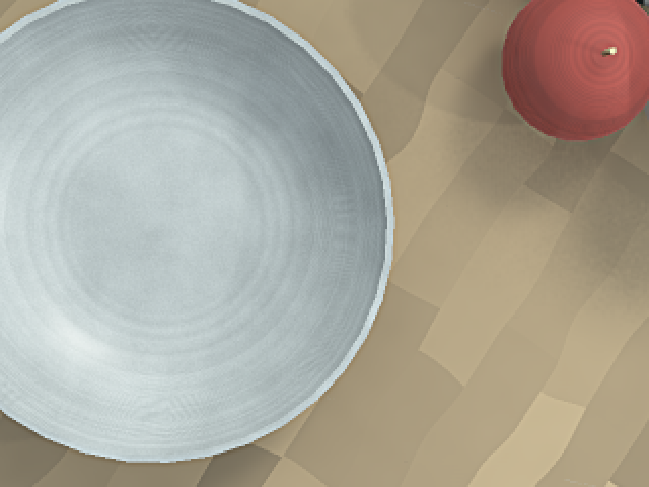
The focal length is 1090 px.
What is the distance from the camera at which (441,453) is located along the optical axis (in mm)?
507

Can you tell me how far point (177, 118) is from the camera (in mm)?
484

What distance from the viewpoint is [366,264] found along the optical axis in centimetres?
46.6

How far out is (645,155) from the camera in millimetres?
509

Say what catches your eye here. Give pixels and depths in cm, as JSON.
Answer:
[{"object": "bowl", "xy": [151, 222], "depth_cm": 48.5}]

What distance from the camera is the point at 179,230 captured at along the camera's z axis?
0.487 metres

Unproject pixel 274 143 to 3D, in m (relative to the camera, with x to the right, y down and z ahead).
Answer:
(-0.022, -0.044, 0.484)

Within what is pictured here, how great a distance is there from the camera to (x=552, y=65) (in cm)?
44.4

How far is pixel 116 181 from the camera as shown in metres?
0.483

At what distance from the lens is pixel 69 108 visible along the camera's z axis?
18.67 inches
